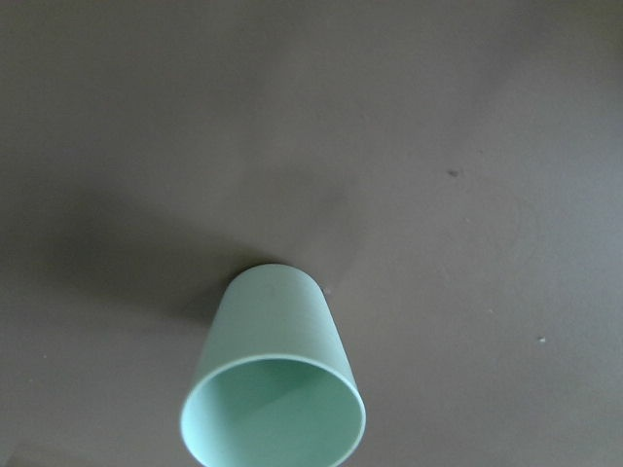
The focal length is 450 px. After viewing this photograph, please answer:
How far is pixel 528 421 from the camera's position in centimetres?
32.3

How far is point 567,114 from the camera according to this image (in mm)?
216

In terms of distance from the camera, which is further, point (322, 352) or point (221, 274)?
point (221, 274)

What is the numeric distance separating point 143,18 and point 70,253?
125mm

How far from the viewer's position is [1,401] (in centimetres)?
28.4

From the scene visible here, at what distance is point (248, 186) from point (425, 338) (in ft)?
0.476

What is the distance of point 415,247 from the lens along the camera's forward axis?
0.246 meters

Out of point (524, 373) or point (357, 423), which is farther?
point (524, 373)

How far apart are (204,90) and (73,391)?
210 millimetres

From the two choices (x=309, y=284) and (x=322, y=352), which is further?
(x=309, y=284)

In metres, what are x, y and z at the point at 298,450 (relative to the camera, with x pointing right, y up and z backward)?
(-0.006, -0.098, -0.200)

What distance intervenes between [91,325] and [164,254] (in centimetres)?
6.7

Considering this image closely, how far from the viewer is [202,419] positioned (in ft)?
0.633

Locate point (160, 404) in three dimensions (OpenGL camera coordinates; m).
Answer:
(-0.099, -0.112, -0.292)

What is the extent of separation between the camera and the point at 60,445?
0.306 metres

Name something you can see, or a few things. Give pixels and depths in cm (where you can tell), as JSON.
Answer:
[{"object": "brown table", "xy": [468, 146], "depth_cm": 22.1}, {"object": "green cup", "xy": [274, 370]}]

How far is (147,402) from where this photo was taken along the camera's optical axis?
29.1cm

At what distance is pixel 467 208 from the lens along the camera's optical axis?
237 millimetres
